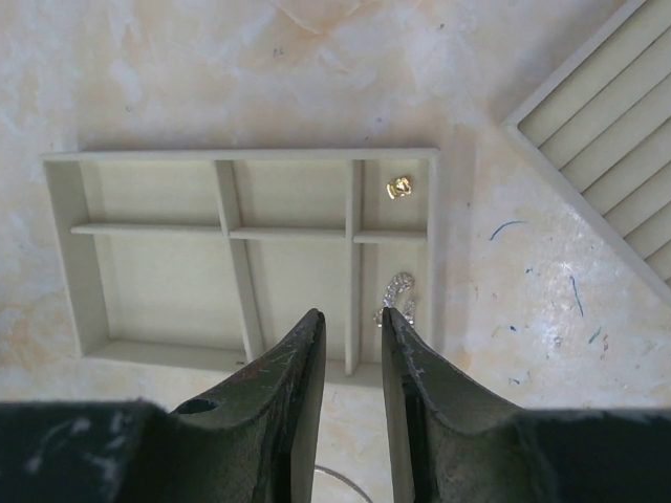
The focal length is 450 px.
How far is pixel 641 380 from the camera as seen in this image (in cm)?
24.1

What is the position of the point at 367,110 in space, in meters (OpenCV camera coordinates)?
(0.017, -0.076, 0.243)

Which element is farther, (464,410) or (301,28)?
(301,28)

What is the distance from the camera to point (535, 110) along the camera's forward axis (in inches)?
8.17

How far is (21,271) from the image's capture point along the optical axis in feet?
1.103

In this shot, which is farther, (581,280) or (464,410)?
(581,280)

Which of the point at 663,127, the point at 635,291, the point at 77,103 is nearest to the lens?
the point at 663,127

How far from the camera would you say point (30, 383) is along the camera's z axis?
0.364 metres

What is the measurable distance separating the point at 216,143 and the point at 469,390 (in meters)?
0.229

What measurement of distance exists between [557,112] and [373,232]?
109 millimetres

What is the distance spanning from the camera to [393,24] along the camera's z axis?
0.750 feet

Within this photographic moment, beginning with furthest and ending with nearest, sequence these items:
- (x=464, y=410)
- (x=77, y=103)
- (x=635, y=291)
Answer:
(x=77, y=103) → (x=635, y=291) → (x=464, y=410)

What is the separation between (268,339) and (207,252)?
68 mm

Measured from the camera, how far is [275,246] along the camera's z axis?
27.7 centimetres

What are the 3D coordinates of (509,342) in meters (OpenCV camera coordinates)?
(0.101, 0.053, 0.256)

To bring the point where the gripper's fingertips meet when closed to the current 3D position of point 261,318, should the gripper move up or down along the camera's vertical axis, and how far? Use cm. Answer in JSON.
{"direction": "down", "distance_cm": 2.1}

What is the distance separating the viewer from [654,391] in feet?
0.790

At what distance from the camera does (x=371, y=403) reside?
29.0cm

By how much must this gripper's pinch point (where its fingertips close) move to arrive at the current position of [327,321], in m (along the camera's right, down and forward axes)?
(-0.010, 0.022, 0.132)

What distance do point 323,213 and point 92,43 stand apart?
0.556 ft

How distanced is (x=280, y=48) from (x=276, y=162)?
6.1 cm

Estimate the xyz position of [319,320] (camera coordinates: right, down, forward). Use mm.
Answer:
(-5, 20, 133)

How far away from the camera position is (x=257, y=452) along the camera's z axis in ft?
0.183

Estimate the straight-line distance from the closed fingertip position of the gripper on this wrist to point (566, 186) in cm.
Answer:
12.5

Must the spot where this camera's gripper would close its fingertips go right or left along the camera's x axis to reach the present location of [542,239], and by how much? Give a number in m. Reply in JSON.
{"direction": "right", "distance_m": 0.105}

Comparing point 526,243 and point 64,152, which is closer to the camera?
point 526,243

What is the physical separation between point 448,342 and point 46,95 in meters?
0.290
